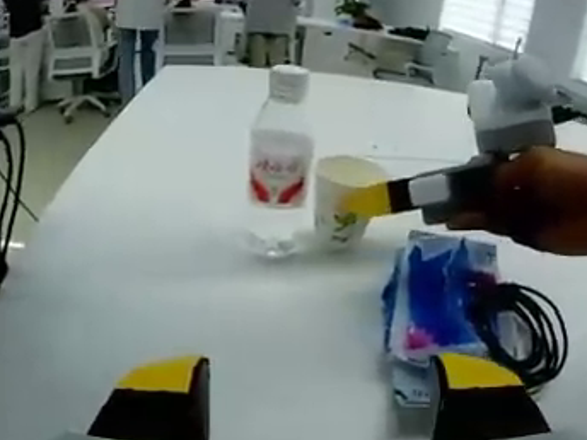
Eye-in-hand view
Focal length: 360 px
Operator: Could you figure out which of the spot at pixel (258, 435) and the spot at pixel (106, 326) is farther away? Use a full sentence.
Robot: Measured from the camera, the farther of the spot at pixel (258, 435) and the spot at pixel (106, 326) is the spot at pixel (106, 326).
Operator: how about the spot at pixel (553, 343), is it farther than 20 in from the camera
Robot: nope
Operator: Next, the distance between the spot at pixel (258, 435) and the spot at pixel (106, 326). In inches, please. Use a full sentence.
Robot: The spot at pixel (258, 435) and the spot at pixel (106, 326) are 5.9 in apart.
